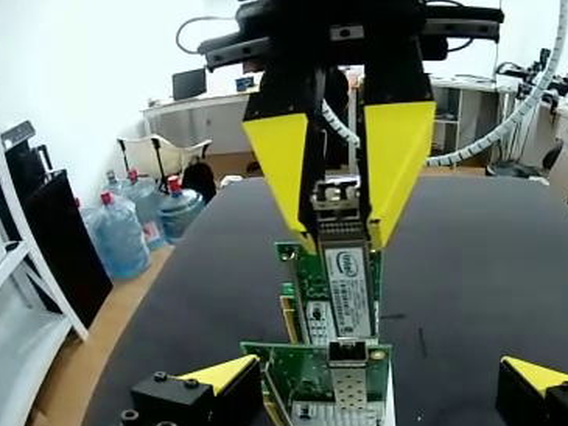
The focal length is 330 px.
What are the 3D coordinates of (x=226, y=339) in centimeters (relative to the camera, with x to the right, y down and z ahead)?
(-6.7, 13.0, 32.7)

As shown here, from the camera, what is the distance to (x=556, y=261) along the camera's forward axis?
12.88 inches

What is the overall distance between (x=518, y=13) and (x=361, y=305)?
10.607 ft

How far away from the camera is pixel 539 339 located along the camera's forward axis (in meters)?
0.238

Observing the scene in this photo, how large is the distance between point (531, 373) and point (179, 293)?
1.319 ft

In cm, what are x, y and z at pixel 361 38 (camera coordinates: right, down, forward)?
(3.2, -8.6, 14.0)

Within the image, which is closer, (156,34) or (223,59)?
(223,59)

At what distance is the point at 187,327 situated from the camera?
351 millimetres

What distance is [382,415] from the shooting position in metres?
0.146

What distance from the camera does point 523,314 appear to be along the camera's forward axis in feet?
0.891

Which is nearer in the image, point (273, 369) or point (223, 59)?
point (273, 369)

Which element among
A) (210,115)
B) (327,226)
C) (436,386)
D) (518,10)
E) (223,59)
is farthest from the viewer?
(210,115)

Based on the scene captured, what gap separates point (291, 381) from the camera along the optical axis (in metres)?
0.143

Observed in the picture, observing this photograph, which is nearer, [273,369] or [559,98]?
[273,369]

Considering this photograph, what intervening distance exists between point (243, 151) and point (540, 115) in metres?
2.681

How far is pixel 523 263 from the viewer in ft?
1.121

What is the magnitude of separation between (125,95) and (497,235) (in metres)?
2.756

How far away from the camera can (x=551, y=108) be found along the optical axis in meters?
1.455

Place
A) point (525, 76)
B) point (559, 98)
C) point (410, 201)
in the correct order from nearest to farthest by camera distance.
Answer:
point (410, 201)
point (559, 98)
point (525, 76)

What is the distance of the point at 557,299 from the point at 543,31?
3.086 meters

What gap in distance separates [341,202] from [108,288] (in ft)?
6.254

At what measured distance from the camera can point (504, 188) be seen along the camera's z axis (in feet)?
1.732

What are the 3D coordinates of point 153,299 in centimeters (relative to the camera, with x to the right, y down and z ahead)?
(-17.9, 10.6, 40.2)
